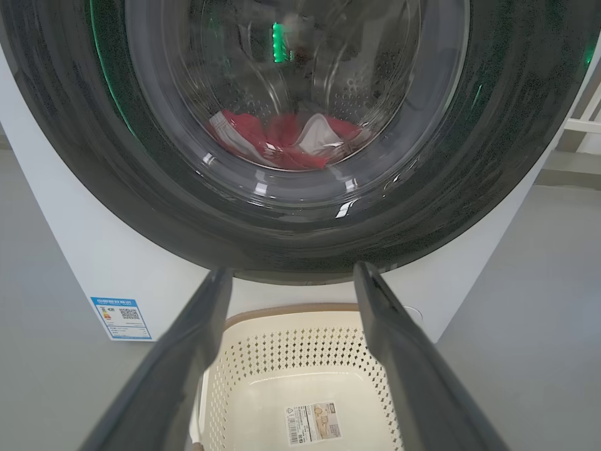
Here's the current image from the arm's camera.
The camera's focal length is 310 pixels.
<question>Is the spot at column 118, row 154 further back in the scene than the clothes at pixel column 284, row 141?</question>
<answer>No.</answer>
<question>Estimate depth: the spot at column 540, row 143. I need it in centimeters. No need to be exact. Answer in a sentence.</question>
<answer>From the viewpoint of this photo, the spot at column 540, row 143 is 26 centimeters away.</answer>
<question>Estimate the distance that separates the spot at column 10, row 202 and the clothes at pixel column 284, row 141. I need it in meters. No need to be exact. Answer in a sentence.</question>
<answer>The Euclidean distance from the spot at column 10, row 202 to the clothes at pixel column 284, row 141 measures 0.81 meters.</answer>
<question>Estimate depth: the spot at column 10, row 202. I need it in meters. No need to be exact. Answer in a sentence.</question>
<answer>Looking through the camera, the spot at column 10, row 202 is about 0.76 meters away.</answer>
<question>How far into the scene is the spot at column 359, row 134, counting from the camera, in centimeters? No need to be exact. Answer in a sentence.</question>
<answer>The distance from the camera to the spot at column 359, row 134 is 38 centimeters.</answer>
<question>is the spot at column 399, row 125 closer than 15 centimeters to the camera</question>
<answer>No.</answer>
